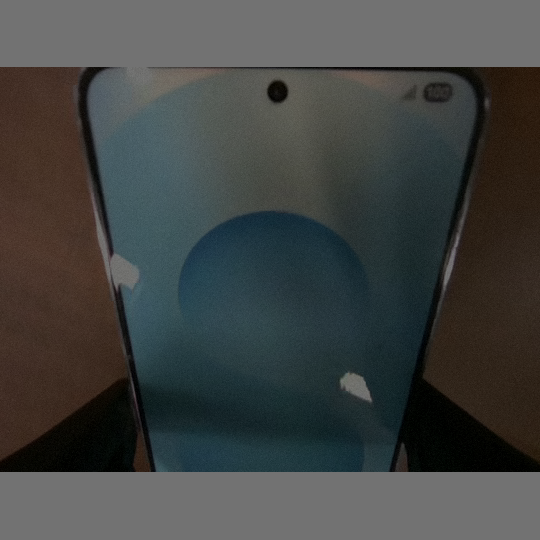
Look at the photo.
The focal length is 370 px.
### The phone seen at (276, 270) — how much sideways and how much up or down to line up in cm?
right 0.1, up 4.1

